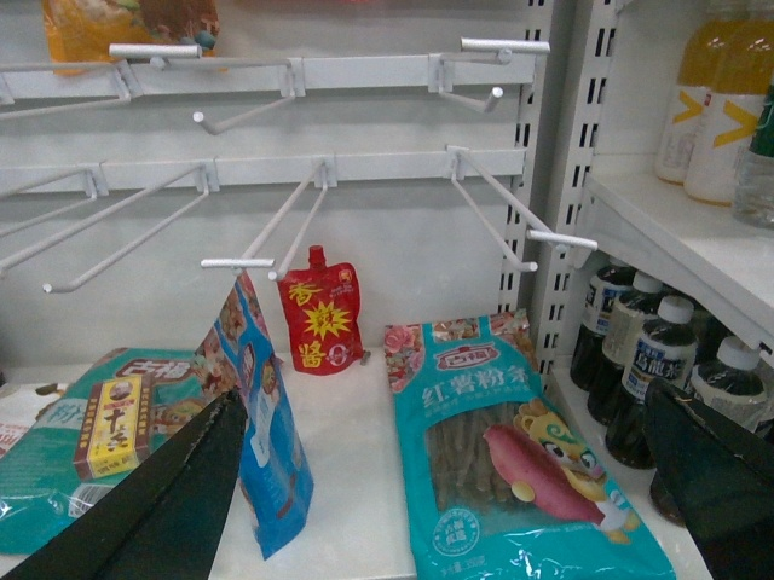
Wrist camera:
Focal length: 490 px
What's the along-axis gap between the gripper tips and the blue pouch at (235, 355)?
21.6 cm
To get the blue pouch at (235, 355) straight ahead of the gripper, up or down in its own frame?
down
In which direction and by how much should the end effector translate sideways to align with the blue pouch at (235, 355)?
12.7 cm to the left
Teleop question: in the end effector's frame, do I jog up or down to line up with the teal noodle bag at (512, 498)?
down
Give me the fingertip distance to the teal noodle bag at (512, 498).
36.2 cm
